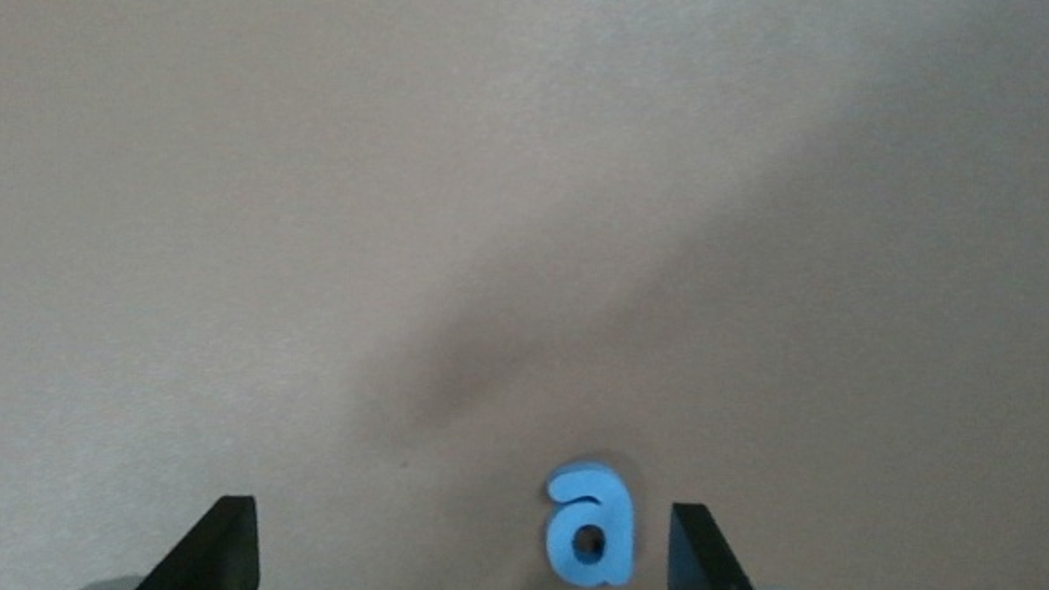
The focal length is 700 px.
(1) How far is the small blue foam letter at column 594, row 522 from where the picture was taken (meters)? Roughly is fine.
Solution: 0.20 m.
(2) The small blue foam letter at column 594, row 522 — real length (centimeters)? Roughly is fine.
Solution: 3 cm.
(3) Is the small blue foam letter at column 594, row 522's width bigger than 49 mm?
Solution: No.
